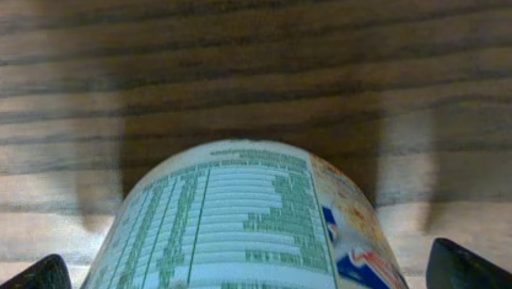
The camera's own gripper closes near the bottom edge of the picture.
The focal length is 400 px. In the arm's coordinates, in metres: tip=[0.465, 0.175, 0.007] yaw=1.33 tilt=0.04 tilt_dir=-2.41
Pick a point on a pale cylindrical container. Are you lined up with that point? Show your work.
Pale cylindrical container: at (244, 269)
Spot straight below the gripper: (241, 243)
Gap right in the image ≈ 0.003 m
Gap up in the image ≈ 0.031 m (measured parallel to the ground, though from here the point appears below the landing spot)
Image right, in the arm's axes = (cos(yaw), sin(yaw)) = (cos(1.33), sin(1.33)) = (0.238, 0.971)
Image up, in the arm's axes = (-sin(yaw), cos(yaw)) = (-0.971, 0.238)
Move = gap right · image right + gap up · image up = 0.003 · (0.238, 0.971) + 0.031 · (-0.971, 0.238) = (-0.029, 0.010) m
Goal = tip + move = (0.465, 0.175) + (-0.029, 0.010) = (0.436, 0.185) m
Length of the move = √((-0.029)² + 0.010²) = 0.031 m
Lined up (within 0.02 m)? 0.031 ≥ 0.02, so no
